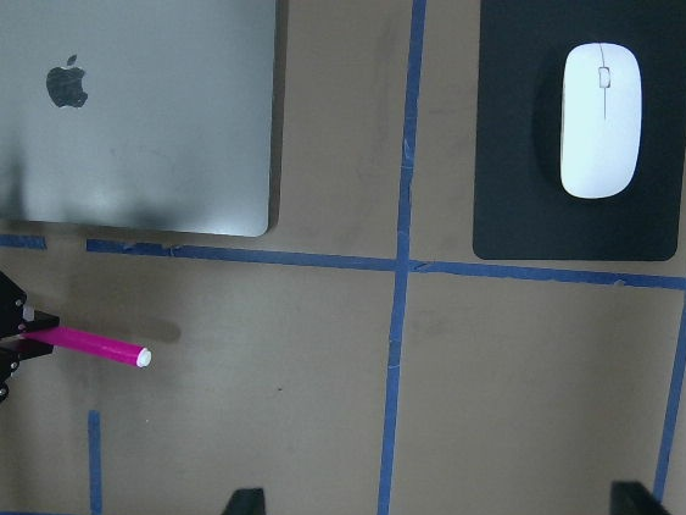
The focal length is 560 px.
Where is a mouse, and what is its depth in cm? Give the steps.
Pixel: (602, 78)
Edge pixels: (601, 43), (601, 197)
Span in the image = 197 - 43 = 154 px
Real span ≈ 11.2 cm
Depth = focal length * real span / span in the image = 560 * 11.2 / 154 = 40.7 cm
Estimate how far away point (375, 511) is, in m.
0.489
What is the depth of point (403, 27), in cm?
42.1
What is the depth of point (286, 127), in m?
0.431
